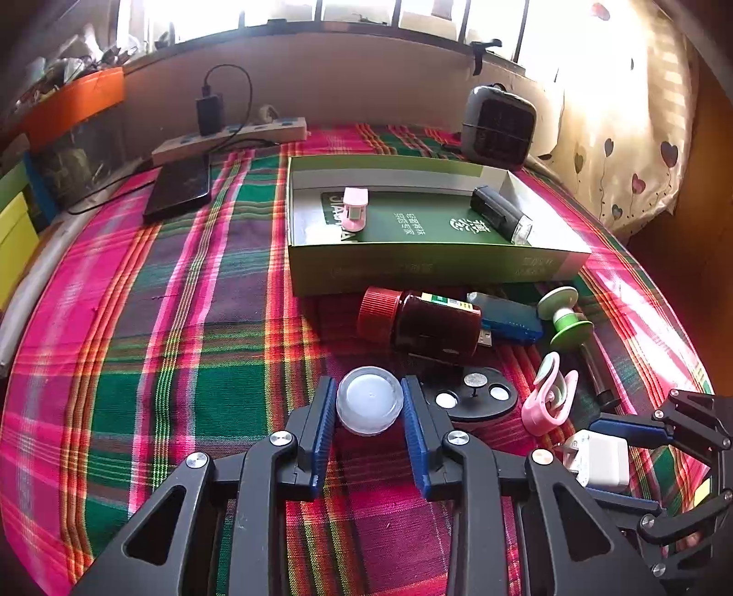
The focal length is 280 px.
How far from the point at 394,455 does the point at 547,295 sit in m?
0.132

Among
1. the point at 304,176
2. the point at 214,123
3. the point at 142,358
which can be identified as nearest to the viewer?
the point at 142,358

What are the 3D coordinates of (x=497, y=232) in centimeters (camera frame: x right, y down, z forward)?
(12.0, -7.3, 23.1)

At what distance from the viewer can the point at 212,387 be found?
0.393 feet

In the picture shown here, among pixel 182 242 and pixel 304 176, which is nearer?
pixel 182 242

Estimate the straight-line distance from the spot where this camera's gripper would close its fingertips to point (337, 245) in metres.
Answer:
0.068

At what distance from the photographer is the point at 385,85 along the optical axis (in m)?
0.401

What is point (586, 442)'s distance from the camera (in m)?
0.096

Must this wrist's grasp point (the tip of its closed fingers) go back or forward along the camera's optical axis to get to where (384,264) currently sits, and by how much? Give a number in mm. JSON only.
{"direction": "forward", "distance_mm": 20}

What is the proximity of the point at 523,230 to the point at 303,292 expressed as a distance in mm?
186

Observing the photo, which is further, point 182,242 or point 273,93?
point 273,93

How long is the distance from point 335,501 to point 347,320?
9.3cm

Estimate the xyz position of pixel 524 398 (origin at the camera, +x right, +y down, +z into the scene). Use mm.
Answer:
(86, 47, 132)

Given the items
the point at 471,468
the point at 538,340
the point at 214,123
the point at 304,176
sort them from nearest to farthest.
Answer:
1. the point at 471,468
2. the point at 538,340
3. the point at 304,176
4. the point at 214,123

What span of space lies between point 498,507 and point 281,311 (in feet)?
0.454

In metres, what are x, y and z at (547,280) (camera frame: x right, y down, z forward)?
(0.149, -0.026, 0.197)

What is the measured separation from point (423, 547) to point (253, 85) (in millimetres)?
604

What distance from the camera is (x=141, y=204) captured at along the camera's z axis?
0.228m

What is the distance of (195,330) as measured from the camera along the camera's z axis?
0.454ft

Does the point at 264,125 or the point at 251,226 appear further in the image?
the point at 264,125

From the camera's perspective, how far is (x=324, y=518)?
0.295ft

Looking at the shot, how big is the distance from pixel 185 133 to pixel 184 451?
54.7 centimetres

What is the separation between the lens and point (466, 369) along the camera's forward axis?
131mm

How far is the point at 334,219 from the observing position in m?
0.212

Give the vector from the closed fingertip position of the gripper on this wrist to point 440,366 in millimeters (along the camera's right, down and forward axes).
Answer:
(37, -7, 4)

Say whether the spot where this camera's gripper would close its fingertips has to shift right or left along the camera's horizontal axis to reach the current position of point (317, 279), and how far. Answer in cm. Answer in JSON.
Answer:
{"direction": "left", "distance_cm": 2.6}

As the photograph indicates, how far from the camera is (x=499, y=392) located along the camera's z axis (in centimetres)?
11.4
